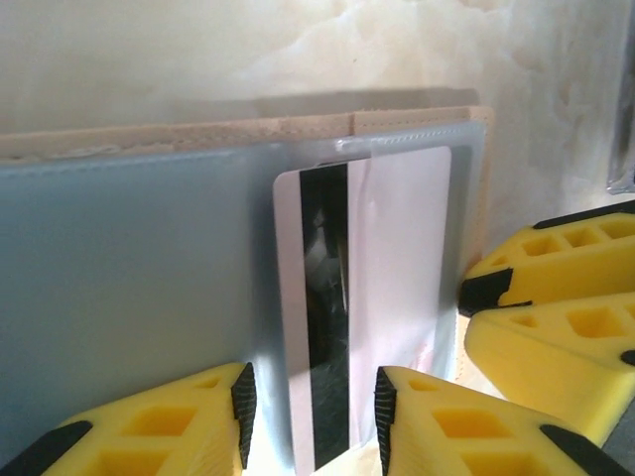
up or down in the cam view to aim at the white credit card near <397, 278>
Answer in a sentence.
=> Going by the hand-eye camera, the hand must shift toward the white credit card near <397, 278> up.
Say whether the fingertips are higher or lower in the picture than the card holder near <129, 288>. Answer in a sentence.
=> In the picture, the fingertips appear lower than the card holder near <129, 288>.
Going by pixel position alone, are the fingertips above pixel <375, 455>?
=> Yes.
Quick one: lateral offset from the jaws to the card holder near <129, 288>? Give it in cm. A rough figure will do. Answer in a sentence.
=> To be in line with the card holder near <129, 288>, the fingertips should slide 3 cm left.
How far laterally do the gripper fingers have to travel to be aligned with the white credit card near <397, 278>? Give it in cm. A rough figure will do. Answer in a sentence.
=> The side offset from the fingertips to the white credit card near <397, 278> works out to 2 cm right.
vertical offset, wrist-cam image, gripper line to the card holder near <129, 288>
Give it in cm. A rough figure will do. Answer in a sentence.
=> In the wrist camera image, the vertical offset of the card holder near <129, 288> from the gripper's pointing line is 3 cm up.
